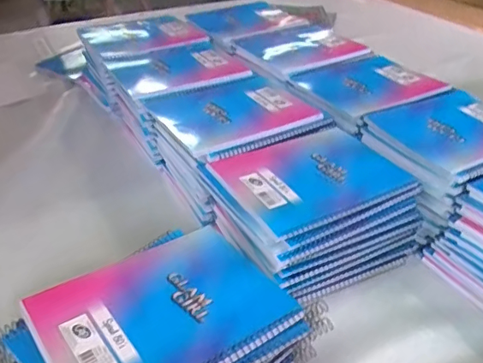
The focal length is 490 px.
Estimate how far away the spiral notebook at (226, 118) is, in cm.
67.2
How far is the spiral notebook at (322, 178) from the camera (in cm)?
56.6
